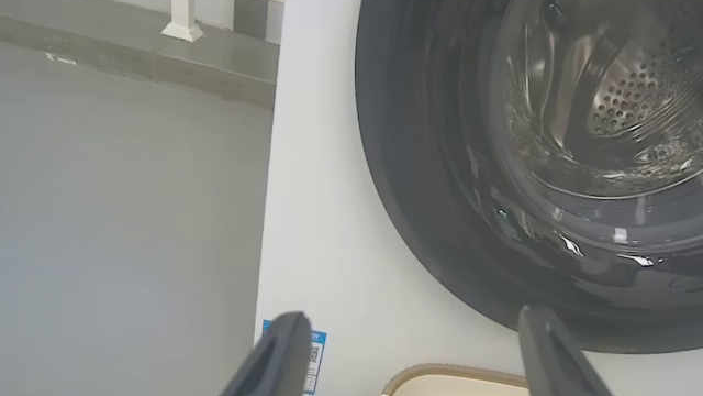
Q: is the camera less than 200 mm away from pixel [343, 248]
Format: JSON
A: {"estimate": false}
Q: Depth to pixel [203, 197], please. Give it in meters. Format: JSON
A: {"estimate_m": 0.893}
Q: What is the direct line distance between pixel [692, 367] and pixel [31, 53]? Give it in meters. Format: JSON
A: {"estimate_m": 1.255}
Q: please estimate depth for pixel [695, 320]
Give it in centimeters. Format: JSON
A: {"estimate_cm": 43.8}
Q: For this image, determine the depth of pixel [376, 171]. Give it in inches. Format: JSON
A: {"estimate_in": 16.1}
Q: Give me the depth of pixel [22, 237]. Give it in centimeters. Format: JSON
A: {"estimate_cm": 76.1}
